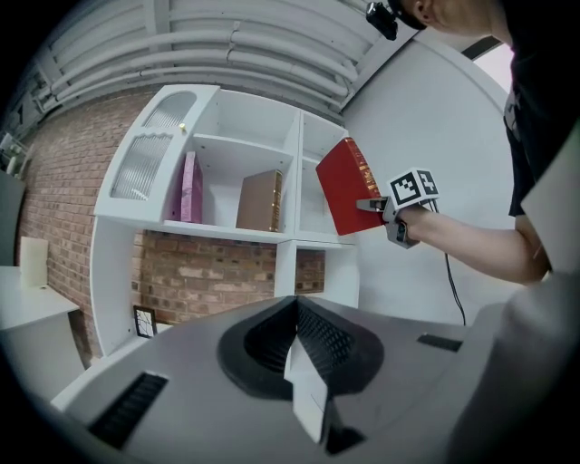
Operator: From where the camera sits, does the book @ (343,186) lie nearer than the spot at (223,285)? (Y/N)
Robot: Y
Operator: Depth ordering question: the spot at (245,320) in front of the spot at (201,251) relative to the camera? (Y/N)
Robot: Y
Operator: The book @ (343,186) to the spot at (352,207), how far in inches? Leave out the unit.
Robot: 3.0
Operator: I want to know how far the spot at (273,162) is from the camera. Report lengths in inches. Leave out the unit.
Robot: 20.8
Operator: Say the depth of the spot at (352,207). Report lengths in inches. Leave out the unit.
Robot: 15.2
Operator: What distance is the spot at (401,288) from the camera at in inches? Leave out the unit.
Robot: 22.9
